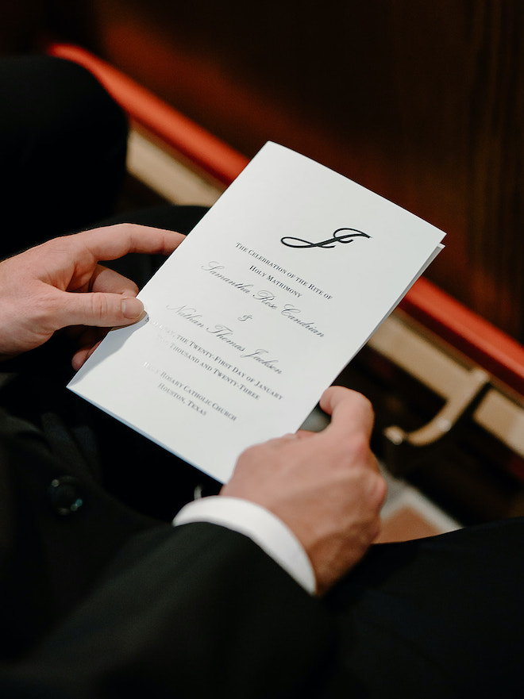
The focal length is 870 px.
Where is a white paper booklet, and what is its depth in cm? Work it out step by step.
Location: (260, 311)
Opposite edges: (132, 425), (380, 197)
Apparent size = sqrt((380 - 132)**2 + (425 - 197)**2) = 337 px
Actual size ~ 20.7 cm
Distance = focal length * actual size / apparent size = 870 * 20.7 / 337 = 53.4 cm
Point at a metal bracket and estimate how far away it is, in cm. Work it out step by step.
Location: (437, 427)
Opposite edges: (387, 466), (489, 377)
Apparent size = sqrt((489 - 387)**2 + (466 - 377)**2) = 135 px
Actual size ~ 10.7 cm
Distance = focal length * actual size / apparent size = 870 * 10.7 / 135 = 69.0 cm
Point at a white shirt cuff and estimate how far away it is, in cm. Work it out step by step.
Location: (256, 531)
Opposite edges: (195, 500), (313, 571)
Apparent size = sqrt((313 - 195)**2 + (571 - 500)**2) = 138 px
Actual size ~ 7.4 cm
Distance = focal length * actual size / apparent size = 870 * 7.4 / 138 = 46.7 cm
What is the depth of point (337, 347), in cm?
52.3
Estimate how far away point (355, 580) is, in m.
0.532
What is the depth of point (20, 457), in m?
0.496
